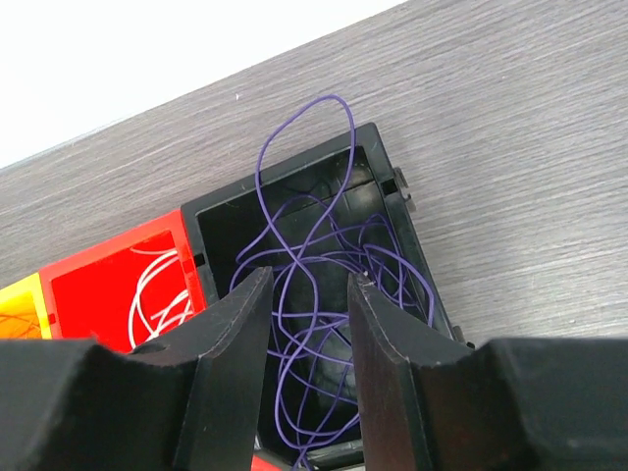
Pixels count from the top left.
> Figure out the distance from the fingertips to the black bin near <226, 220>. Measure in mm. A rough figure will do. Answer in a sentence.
I estimate 97 mm.
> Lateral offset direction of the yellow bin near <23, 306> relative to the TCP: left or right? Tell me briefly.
Should be left.
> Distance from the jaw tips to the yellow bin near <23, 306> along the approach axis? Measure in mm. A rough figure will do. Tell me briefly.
Close to 61 mm.
